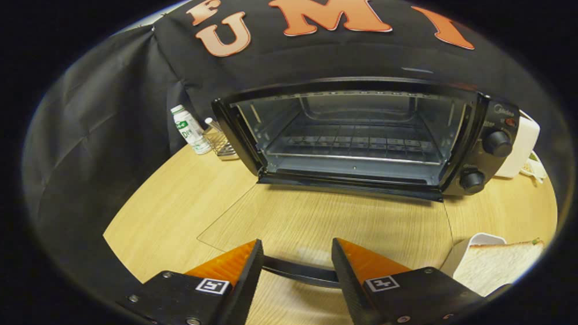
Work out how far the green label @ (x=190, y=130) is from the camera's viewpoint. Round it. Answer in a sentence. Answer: Along the camera's viewing axis, the green label @ (x=190, y=130) is 20 in out.
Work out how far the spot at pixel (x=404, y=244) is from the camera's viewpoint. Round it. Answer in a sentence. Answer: Along the camera's viewing axis, the spot at pixel (x=404, y=244) is 7 in out.
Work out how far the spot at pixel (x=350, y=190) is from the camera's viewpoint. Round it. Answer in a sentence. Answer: Along the camera's viewing axis, the spot at pixel (x=350, y=190) is 10 in out.
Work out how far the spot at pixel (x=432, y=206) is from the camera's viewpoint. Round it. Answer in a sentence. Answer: Along the camera's viewing axis, the spot at pixel (x=432, y=206) is 8 in out.
